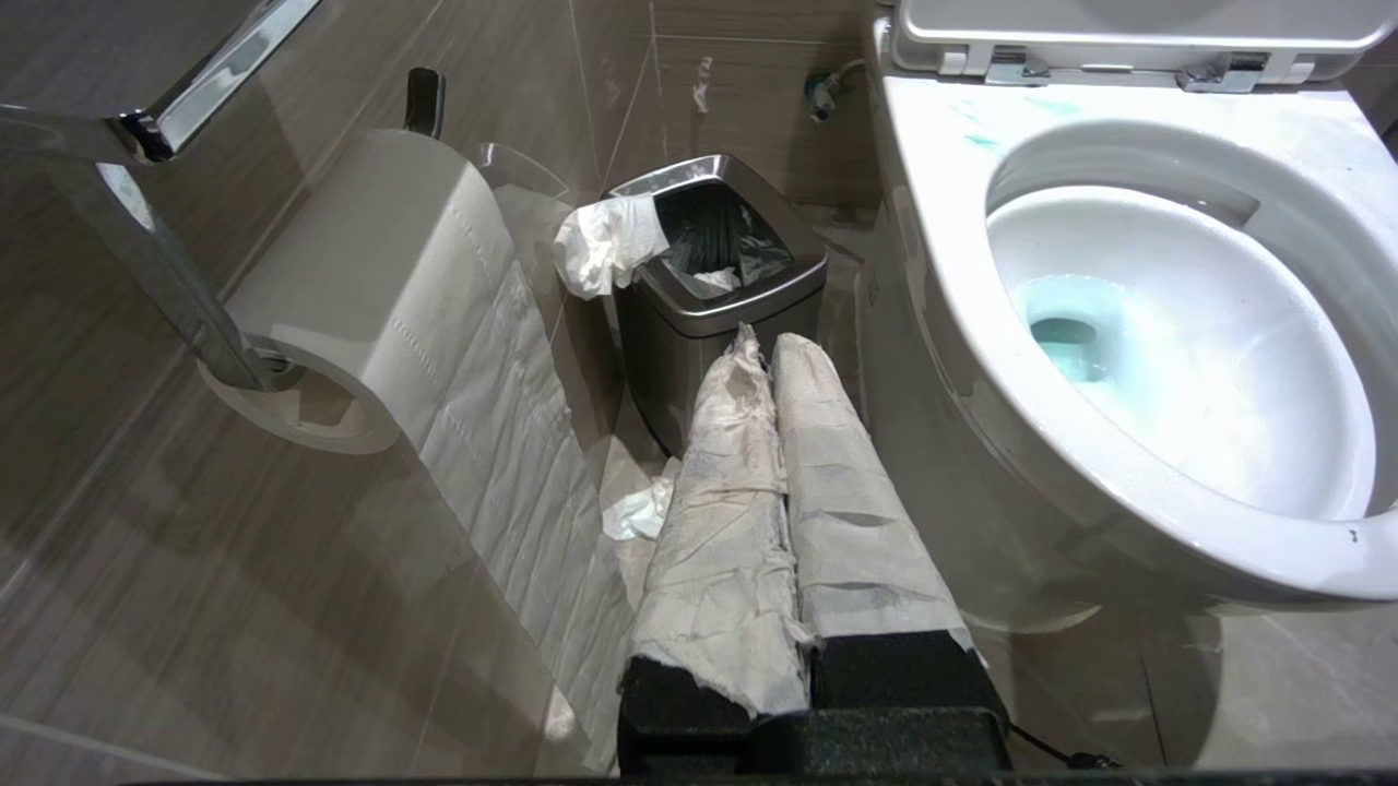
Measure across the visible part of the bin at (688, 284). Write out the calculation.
Physical span ≈ 23.2 cm
Edges: (621, 344), (785, 200)
Apparent span = √((785 - 621)² + (344 - 200)²) = 218 px
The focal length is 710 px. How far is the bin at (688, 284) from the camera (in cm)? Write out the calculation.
Distance from the camera = focal length × physical span / apparent span = 710 × 23.2 / 218 = 75.6 cm
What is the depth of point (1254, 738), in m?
0.666
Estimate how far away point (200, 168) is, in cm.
25.0
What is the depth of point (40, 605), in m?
0.213
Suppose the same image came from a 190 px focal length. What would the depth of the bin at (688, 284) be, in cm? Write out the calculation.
Distance from the camera = focal length × physical span / apparent span = 190 × 23.2 / 218 = 20.2 cm
